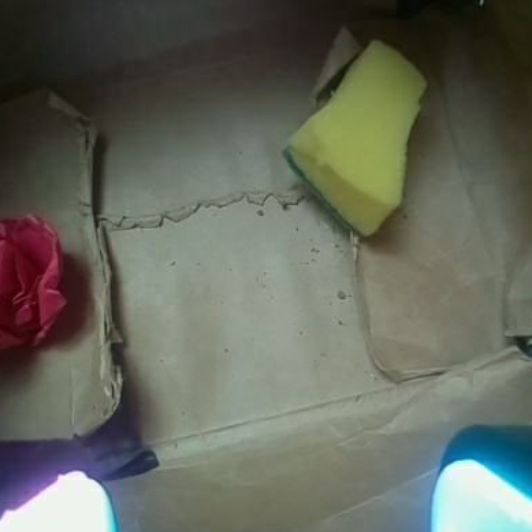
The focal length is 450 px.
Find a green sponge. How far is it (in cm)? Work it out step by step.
Position in the image: (360, 131)
Edges: (320, 201), (422, 75)
Size in the image = √((422 − 320)² + (201 − 75)²) = 162 px
True size ≈ 6.1 cm
Distance from the camera = focal length × true size ÷ size in the image = 450 × 6.1 ÷ 162 = 16.9 cm
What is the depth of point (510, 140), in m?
0.178
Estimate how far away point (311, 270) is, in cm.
19.1
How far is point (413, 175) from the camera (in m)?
0.193
